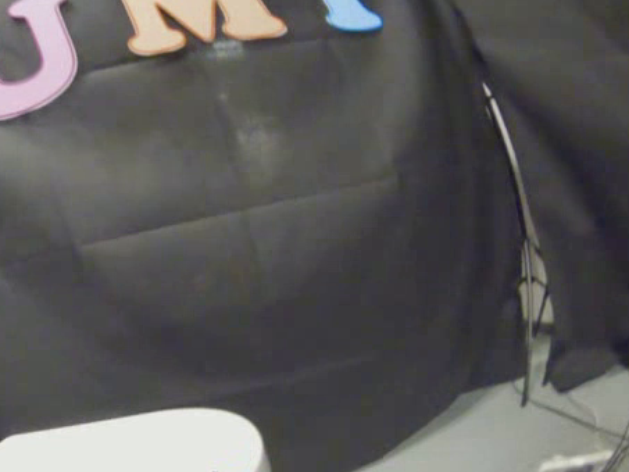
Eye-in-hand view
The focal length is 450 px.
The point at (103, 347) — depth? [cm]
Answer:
Approximately 71.6 cm
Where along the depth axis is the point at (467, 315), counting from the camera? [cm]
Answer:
Approximately 102.7 cm
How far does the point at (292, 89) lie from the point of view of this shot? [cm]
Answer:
Approximately 87.0 cm
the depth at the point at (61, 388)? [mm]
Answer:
Approximately 684 mm
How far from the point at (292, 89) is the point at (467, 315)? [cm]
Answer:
Approximately 66.6 cm
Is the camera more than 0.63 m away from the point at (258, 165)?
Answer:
Yes
